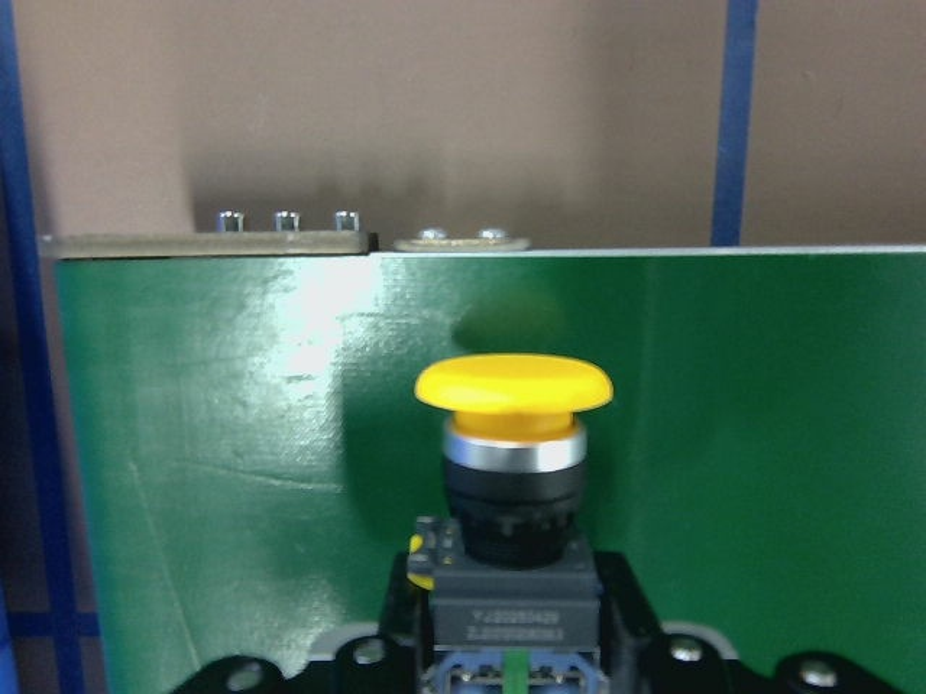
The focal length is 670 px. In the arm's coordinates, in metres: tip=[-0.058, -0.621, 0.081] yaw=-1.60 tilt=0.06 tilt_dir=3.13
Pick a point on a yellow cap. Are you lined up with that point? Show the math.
Yellow cap: pixel (502, 396)
Spot straight below the gripper: (518, 589)
Error right in the image ~ -0.005 m
Error up in the image ~ 0.051 m
Image right, in the arm's axes = (cos(yaw), sin(yaw)) = (cos(-1.60), sin(-1.60)) = (-0.029, -1.000)
Image up, in the arm's axes = (-sin(yaw), cos(yaw)) = (1.000, -0.029)
Move = error right * image right + error up * image up = -0.005 * (-0.029, -1.000) + 0.051 * (1.000, -0.029) = (0.051, 0.004) m
New position = tip + move = (-0.058, -0.621) + (0.051, 0.004) = (-0.007, -0.617) m
Length of the move = sqrt(0.051**2 + 0.004**2) = 0.051 m
Lined up (within 0.02 m)? 0.051 >= 0.02, so no
